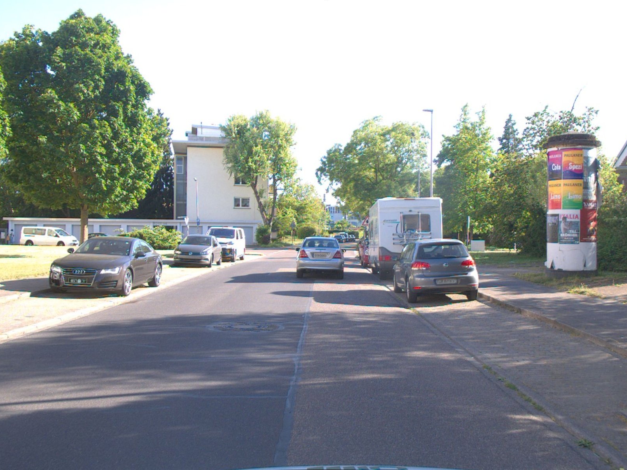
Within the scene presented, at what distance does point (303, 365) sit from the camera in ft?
24.9

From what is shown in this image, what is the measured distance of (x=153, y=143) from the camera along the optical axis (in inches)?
1271

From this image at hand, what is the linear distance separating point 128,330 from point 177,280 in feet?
36.9

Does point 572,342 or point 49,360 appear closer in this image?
point 49,360

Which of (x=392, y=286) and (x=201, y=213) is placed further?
(x=201, y=213)

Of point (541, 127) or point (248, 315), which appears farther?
point (541, 127)

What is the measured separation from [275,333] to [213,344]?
1431 millimetres

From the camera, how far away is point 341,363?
7.80 meters

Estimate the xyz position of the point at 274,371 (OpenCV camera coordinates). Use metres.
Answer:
(-0.45, 1.49, 7.26)

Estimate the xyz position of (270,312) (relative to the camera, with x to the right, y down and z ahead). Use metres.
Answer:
(-0.86, 1.47, 12.60)

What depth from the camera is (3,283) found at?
55.7 feet

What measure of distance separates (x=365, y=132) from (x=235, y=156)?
51.4ft

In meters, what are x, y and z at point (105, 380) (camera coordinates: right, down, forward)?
(-2.20, 1.47, 6.76)

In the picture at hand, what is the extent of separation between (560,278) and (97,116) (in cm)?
2592

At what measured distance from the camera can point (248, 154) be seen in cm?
7362

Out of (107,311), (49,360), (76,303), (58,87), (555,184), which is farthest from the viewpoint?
(58,87)

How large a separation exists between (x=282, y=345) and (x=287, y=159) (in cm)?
6782

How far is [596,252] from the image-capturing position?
22139 millimetres

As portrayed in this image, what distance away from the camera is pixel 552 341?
9.57 m

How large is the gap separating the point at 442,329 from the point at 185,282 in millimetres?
11968

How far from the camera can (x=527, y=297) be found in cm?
1457

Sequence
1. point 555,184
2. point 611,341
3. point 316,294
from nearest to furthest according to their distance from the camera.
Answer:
point 611,341
point 316,294
point 555,184

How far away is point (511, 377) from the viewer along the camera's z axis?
726cm
